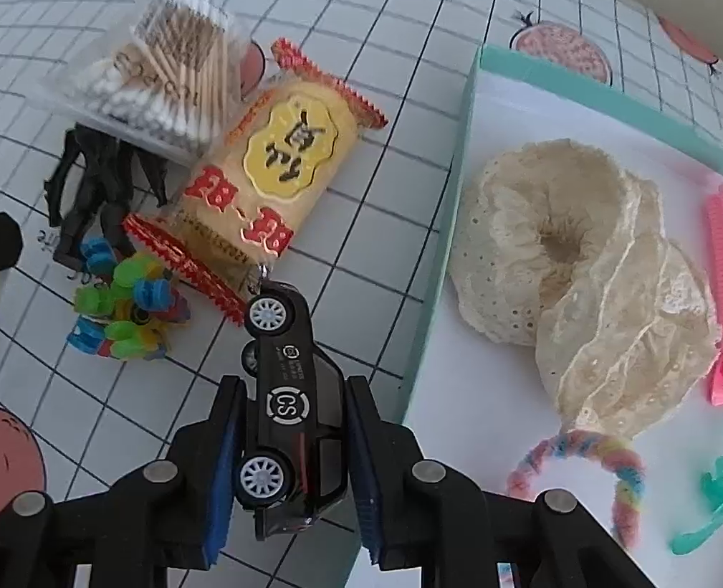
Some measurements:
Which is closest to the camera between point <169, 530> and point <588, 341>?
Point <169, 530> is closest.
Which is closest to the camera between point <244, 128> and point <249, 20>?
Point <244, 128> is closest.
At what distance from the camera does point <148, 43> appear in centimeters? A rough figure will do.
Approximately 13cm.
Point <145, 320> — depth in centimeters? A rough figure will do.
Close to 13cm.
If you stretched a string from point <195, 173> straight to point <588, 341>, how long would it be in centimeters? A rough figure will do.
Around 14cm.
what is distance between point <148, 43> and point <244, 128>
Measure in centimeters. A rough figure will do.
The distance is about 5cm.
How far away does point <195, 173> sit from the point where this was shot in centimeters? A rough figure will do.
Approximately 14cm.
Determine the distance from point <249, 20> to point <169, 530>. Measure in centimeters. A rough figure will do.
About 23cm, straight-line.
